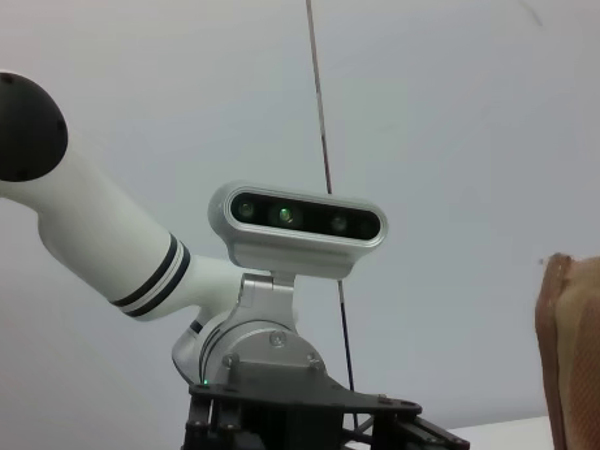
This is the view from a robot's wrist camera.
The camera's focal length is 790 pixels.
Prompt: The spot at pixel x=503, y=96 to the spot at pixel x=466, y=169, how far, in cm? Return JSON.
Response: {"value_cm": 8.9}

Prompt: How far apart, point to point, are the spot at pixel x=309, y=224 and the spot at pixel x=559, y=285, in cm? Return JSON.
Response: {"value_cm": 19.6}

Prompt: Under 200 centimeters from the camera, the spot at pixel x=46, y=18? Return JSON.
Response: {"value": true}

Prompt: I'd like to know the distance between the spot at pixel x=46, y=18 and the spot at pixel x=543, y=182. I need it in cm. Return JSON.
Response: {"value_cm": 55.8}

Prompt: Camera distance of the spot at pixel x=309, y=224, in cm? Return JSON.
Response: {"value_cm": 45.8}

Prompt: If I'm looking through this camera, how far away is the spot at pixel x=503, y=96, in cm? Return JSON.
Response: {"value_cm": 85.5}

Prompt: What distance separates the spot at pixel x=543, y=182 from the camera, in cm? Return JSON.
Response: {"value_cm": 85.8}

Prompt: Which lies at the greater depth: the spot at pixel x=496, y=210 or the spot at pixel x=559, y=285? Return JSON.
Response: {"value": "spot at pixel x=496, y=210"}

